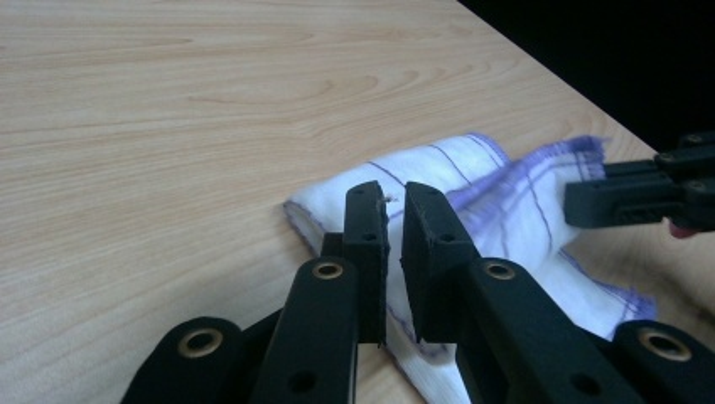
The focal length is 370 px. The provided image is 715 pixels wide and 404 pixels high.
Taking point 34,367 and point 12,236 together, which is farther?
point 12,236

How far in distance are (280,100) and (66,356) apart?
16.5 cm

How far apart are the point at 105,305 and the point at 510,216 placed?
6.08 inches

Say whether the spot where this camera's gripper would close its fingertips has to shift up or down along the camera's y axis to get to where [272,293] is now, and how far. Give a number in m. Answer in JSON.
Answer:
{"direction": "down", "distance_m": 0.029}

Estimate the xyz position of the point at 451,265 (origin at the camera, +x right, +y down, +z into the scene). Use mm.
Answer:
(18, 12, 71)

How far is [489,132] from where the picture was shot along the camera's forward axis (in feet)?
0.948

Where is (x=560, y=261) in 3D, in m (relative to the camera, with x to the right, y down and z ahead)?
(0.107, 0.031, 0.193)

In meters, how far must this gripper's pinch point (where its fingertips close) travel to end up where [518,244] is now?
0.069

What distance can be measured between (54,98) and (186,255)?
106 mm

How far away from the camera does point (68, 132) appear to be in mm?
162

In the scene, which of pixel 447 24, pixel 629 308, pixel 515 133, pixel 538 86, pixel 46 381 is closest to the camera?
pixel 46 381

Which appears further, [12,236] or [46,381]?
[12,236]

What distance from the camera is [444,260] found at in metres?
0.071

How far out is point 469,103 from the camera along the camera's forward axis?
0.309 m

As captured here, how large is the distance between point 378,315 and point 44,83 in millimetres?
201

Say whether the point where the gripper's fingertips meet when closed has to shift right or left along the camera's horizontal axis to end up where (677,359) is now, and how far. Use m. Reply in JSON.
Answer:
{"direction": "right", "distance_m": 0.035}

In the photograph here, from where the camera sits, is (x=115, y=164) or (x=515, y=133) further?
(x=515, y=133)

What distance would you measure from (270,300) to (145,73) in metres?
0.151

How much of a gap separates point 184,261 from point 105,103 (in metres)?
0.099

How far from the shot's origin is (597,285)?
0.189m

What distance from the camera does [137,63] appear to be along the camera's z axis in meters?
0.206

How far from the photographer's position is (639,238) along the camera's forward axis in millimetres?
260

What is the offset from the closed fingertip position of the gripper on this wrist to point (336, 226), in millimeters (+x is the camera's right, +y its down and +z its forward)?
(-18, 2, 31)

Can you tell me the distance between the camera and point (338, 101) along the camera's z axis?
9.67 inches

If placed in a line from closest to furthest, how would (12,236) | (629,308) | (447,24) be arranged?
(12,236) < (629,308) < (447,24)

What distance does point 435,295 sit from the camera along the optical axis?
0.072 m

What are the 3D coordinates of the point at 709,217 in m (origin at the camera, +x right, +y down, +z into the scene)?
(0.144, 0.006, 0.149)
